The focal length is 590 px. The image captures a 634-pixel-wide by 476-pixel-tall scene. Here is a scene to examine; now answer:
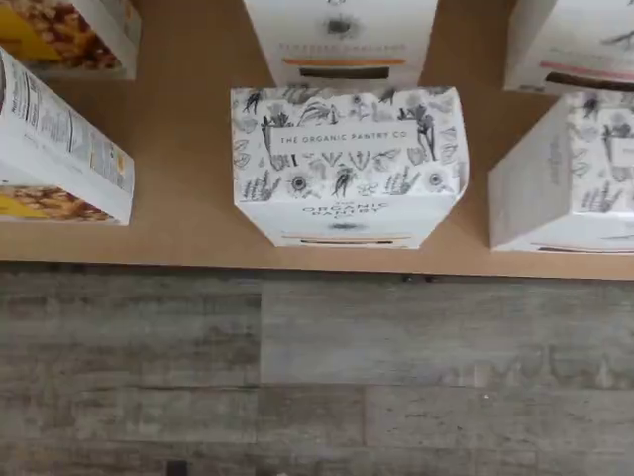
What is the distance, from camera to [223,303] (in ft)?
1.842

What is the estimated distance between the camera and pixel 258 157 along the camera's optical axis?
31.5cm

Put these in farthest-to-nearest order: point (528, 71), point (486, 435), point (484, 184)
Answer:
point (486, 435) > point (484, 184) > point (528, 71)

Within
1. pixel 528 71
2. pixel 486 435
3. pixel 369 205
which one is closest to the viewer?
pixel 369 205

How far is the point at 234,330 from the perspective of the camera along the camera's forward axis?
0.557 m

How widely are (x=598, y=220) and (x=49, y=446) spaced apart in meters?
0.497

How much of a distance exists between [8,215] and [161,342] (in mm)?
174

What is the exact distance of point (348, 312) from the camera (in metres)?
0.556

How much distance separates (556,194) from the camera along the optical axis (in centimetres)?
33.0

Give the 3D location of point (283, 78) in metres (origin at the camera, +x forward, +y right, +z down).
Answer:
(0.488, -0.034, -0.138)

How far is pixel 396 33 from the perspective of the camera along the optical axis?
0.405m

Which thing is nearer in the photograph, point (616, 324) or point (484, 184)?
point (484, 184)

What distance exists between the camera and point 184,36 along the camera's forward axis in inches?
20.62

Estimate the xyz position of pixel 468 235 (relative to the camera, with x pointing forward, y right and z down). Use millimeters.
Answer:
(489, 117, -11)

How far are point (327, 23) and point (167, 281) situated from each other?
0.290 meters

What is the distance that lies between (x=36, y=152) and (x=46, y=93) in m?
0.039

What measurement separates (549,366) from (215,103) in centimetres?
37.5

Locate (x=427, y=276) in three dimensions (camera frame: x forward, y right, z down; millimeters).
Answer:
(555, 95, 25)

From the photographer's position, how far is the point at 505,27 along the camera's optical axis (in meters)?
0.516

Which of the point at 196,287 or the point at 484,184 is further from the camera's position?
the point at 196,287

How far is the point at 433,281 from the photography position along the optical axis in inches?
21.83

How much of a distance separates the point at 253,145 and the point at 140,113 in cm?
23.9

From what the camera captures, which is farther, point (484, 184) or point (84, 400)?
point (84, 400)
